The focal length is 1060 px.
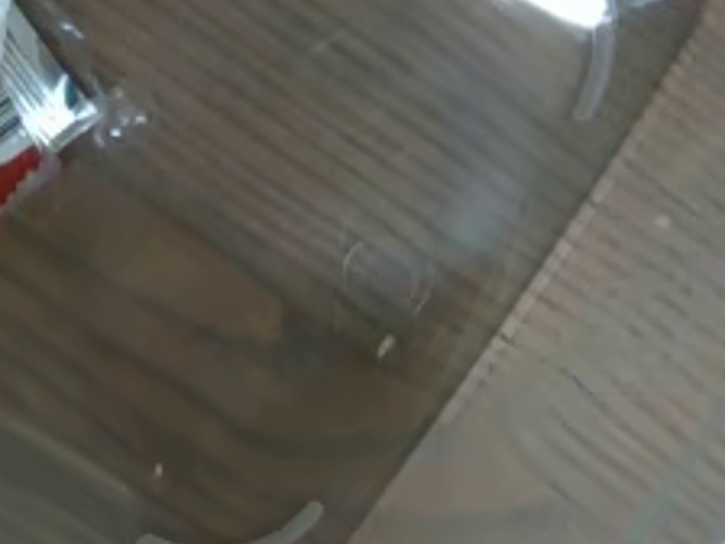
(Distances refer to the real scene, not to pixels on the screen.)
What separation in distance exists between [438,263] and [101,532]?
0.089m

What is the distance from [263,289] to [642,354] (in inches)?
3.04

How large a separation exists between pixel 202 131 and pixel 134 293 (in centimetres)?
3.5

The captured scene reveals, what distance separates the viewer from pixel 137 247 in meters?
0.210

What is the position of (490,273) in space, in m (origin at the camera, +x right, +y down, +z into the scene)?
(0.024, 0.001, 0.219)

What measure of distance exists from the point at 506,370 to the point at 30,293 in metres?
0.098

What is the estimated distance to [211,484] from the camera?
21.4 cm

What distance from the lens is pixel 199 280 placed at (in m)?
0.212

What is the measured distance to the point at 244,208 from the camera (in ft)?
0.697

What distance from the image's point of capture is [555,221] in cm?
22.0

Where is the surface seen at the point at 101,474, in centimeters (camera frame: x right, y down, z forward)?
(-5.4, 4.2, 21.1)

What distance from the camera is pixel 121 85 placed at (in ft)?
0.685

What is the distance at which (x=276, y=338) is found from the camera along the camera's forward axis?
8.43 inches

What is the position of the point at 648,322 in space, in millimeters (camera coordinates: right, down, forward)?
(56, 11, 223)

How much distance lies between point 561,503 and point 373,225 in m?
0.069

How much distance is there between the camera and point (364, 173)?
0.215 meters

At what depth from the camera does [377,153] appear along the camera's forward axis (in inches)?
8.46

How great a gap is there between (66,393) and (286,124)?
0.070 metres
